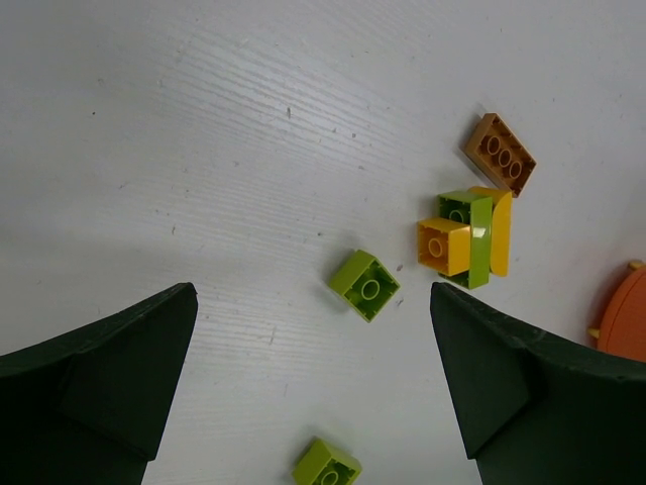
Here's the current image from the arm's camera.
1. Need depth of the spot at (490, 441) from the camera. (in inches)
3.9in.
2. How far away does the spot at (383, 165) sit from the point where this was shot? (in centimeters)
25.1cm.
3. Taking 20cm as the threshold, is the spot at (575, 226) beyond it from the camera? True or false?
True.
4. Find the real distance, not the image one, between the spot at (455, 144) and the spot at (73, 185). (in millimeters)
232mm.
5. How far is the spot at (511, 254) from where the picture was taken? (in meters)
0.334m.
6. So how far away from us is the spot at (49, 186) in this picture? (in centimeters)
17.3cm.
